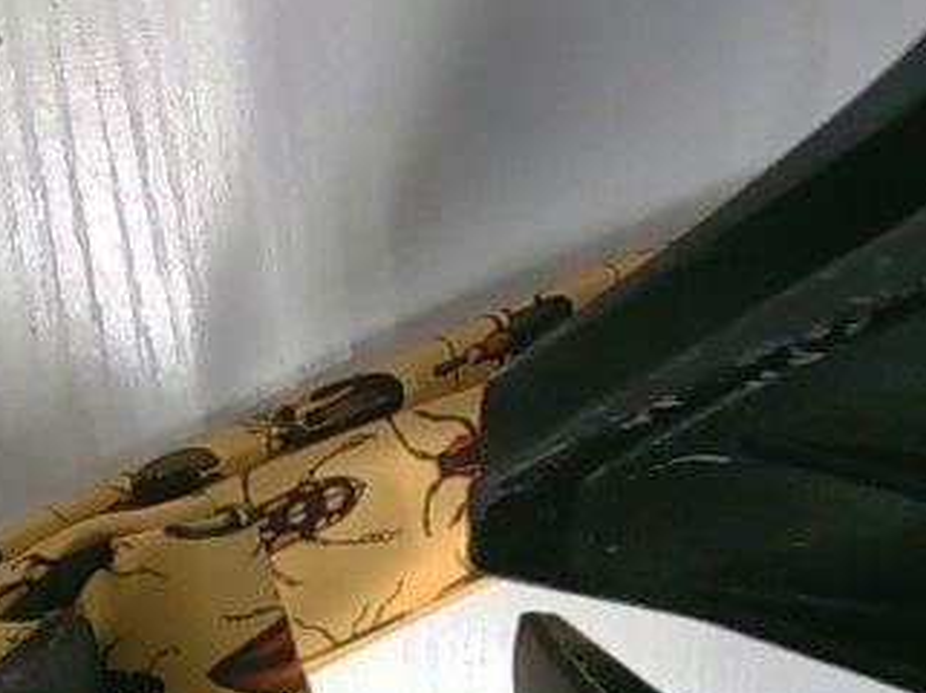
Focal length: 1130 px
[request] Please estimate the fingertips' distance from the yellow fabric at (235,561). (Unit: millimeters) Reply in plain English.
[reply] The distance from the fingertips to the yellow fabric at (235,561) is 14 mm.
